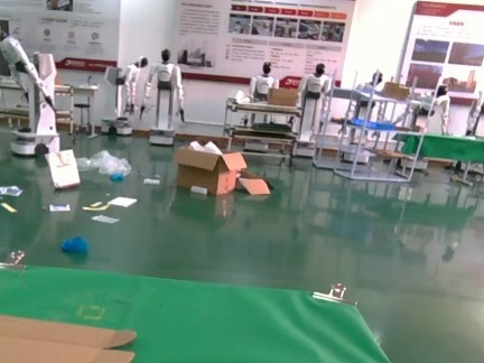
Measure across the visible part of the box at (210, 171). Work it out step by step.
Real span ≈ 60.7 cm
Endpoints: (178, 168), (237, 174)
Span in the image = sqrt((237 - 178)^2 + (174 - 168)^2) = 59 px
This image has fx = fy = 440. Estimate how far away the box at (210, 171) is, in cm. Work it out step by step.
Distance from the camera = focal length * real span / span in the image = 440 * 60.7 / 59 = 452.7 cm
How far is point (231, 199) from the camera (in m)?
4.299
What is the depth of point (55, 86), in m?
5.700
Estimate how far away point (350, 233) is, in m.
3.665
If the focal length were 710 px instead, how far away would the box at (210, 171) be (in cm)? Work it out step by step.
Distance from the camera = focal length * real span / span in the image = 710 * 60.7 / 59 = 730.5 cm
